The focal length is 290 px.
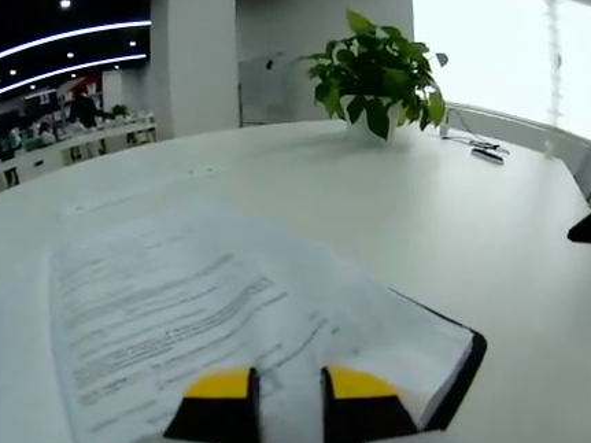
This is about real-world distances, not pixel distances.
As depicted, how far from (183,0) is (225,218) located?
2.906 metres

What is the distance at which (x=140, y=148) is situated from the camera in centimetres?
79.1

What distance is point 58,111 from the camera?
10.449 ft

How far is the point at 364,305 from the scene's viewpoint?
15.5 centimetres

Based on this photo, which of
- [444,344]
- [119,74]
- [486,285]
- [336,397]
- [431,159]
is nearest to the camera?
[336,397]

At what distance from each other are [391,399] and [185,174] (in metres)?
0.467

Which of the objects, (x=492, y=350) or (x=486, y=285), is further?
(x=486, y=285)

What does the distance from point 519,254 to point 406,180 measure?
227 mm

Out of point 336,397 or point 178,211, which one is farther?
point 178,211

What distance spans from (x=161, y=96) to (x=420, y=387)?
10.092 ft

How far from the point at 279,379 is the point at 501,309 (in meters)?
0.160

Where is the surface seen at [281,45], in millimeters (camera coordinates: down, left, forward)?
(-2073, 150, 2951)

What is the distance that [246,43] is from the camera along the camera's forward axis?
334.3 cm

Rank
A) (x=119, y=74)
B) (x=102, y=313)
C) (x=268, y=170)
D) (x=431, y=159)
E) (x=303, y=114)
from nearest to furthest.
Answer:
(x=102, y=313), (x=268, y=170), (x=431, y=159), (x=303, y=114), (x=119, y=74)

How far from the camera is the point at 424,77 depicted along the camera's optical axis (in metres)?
0.628

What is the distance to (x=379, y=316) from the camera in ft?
0.480

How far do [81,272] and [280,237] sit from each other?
0.564 ft

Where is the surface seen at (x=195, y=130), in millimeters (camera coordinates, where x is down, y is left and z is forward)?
(-905, 980, 2639)

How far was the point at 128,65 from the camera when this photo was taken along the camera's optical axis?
5.205 metres

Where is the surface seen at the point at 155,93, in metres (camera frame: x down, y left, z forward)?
(-1.365, 1.455, 2.575)

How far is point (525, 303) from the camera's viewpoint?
160 millimetres

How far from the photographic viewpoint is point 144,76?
5554 mm

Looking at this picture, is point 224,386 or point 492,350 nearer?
point 224,386
